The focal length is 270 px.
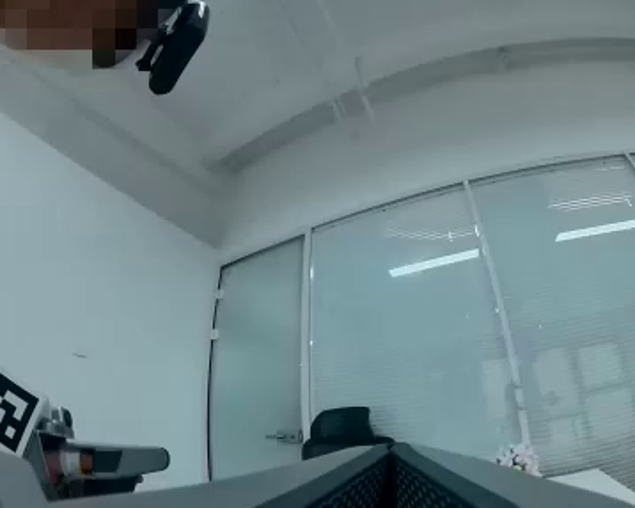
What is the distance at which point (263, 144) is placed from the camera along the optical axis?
2.827 metres

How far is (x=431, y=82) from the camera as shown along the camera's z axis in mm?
2119

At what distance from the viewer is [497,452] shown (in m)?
0.743

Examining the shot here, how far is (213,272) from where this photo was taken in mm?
2376

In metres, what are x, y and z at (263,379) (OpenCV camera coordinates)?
(-0.373, 0.768, 1.616)

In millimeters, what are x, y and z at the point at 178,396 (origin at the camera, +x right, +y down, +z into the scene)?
(-1046, 943, 1734)

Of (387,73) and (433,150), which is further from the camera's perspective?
(387,73)

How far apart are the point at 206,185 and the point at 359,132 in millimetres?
1619

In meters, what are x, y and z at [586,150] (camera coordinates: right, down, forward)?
(1.549, -0.759, 1.119)

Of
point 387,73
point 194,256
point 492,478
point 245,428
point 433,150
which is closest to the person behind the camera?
point 492,478

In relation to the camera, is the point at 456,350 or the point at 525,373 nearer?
the point at 525,373

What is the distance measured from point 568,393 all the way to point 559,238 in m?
0.773

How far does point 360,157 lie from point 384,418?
1815mm

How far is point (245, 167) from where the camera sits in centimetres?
303.4

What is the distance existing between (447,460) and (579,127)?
220.0 centimetres

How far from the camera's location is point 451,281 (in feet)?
4.054

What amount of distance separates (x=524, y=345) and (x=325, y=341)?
1.055 meters

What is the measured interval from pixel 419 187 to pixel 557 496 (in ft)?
5.726

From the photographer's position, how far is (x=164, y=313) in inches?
75.94

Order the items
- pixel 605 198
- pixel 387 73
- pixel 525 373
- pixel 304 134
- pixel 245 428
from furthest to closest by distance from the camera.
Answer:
pixel 304 134 → pixel 387 73 → pixel 245 428 → pixel 605 198 → pixel 525 373

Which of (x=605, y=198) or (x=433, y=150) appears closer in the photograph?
(x=605, y=198)

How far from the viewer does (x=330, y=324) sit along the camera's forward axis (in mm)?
1524

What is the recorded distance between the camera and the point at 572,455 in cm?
54.9
